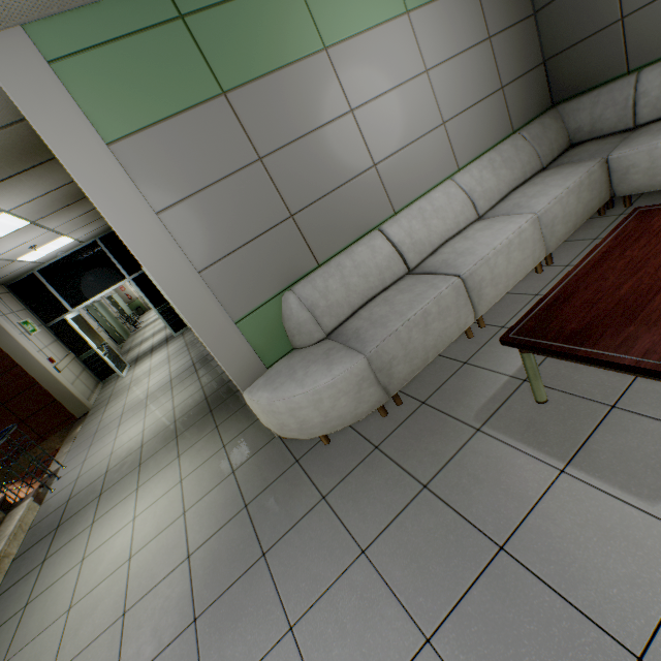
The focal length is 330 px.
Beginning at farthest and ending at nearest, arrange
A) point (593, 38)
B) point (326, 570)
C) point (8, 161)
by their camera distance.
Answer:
point (593, 38)
point (8, 161)
point (326, 570)

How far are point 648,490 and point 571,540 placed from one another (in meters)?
0.40

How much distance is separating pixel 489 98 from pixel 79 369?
33.6 ft

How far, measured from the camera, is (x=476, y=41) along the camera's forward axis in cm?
348

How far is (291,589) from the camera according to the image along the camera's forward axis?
1.84m

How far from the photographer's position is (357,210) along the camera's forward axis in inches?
124

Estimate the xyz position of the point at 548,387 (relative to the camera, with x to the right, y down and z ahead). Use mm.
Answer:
(1393, 366, 2107)

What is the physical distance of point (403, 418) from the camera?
251 centimetres

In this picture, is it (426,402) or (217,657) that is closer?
(217,657)

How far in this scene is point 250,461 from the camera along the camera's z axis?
3000 mm

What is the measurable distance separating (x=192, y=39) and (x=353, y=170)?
1.52 meters

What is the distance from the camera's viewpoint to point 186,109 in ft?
7.89

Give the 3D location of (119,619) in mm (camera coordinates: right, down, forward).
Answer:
(-1435, 1962, 2246)

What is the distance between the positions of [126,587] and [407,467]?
228 cm

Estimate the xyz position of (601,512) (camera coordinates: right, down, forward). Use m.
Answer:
(1.19, 0.80, 1.45)

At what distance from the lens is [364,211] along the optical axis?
10.5 ft

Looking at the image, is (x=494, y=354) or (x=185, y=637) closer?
(x=185, y=637)

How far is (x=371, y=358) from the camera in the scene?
2.40 metres

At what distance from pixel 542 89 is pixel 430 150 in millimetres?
1992

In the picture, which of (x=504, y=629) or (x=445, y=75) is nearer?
(x=504, y=629)

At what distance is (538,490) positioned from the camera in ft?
5.40

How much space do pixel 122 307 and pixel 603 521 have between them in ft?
75.9

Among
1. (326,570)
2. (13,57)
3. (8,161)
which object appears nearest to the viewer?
(326,570)
